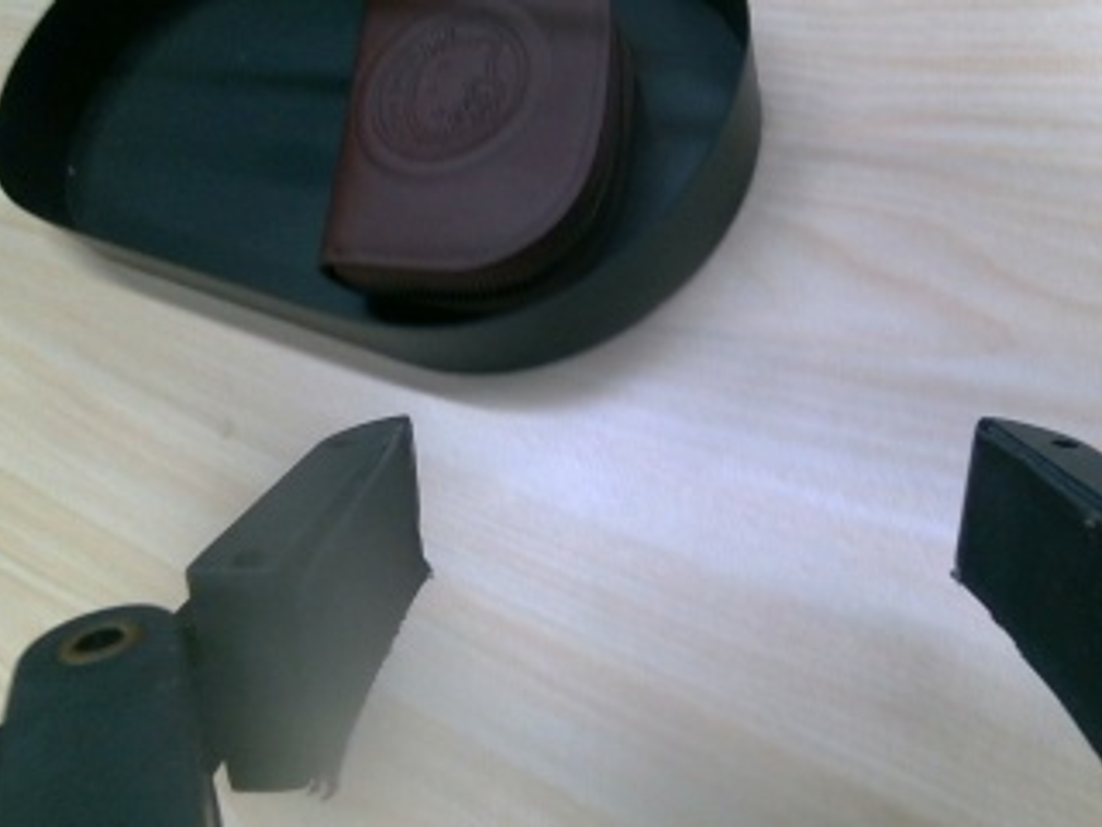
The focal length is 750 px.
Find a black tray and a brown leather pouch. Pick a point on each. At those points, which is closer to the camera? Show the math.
Black tray: pixel (170, 118), depth ~ 29.6 cm
Brown leather pouch: pixel (480, 177), depth ~ 20.0 cm
Depths: 20.0 < 29.6
Closer: brown leather pouch
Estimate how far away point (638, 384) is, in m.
0.20
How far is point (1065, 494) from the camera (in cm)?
7.7
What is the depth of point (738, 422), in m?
0.18
